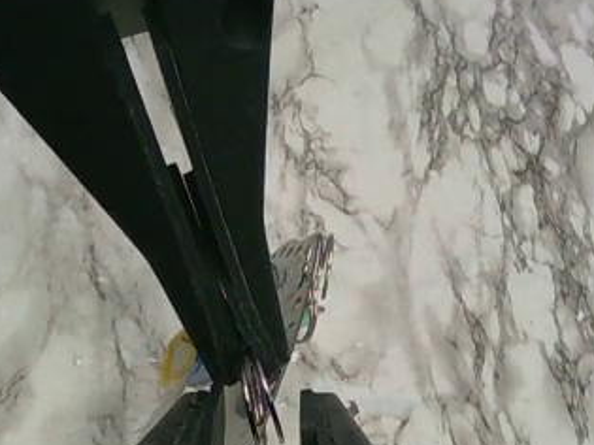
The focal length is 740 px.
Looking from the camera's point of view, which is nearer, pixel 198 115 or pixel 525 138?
pixel 198 115

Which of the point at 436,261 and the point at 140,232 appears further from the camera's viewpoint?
the point at 436,261

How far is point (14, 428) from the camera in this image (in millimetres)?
342

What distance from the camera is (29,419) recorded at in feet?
1.136

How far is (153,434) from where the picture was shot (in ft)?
0.365

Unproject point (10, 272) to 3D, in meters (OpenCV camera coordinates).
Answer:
(-0.143, 0.025, 0.368)

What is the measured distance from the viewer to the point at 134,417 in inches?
14.43

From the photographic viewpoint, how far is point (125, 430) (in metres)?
0.362

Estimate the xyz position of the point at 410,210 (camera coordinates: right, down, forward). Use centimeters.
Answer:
(7.3, -0.7, 48.4)

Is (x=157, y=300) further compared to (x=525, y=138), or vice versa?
(x=525, y=138)

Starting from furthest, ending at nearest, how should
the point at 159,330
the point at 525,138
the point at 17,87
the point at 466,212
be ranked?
the point at 525,138 → the point at 466,212 → the point at 159,330 → the point at 17,87

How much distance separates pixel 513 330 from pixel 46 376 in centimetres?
29.6

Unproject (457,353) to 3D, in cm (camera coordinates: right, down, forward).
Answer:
(10.1, 8.3, 45.9)

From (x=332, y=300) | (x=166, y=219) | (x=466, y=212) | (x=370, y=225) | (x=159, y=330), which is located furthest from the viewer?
(x=466, y=212)

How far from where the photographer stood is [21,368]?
35.3cm

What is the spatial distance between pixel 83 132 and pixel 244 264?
0.132 ft

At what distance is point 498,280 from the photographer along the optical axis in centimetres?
49.4

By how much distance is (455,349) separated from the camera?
460mm

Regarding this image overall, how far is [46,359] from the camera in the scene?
1.181 ft

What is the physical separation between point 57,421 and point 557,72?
45.0 centimetres

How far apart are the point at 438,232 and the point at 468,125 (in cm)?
9.1

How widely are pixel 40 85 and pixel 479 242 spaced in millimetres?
425

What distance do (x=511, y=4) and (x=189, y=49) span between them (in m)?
0.536
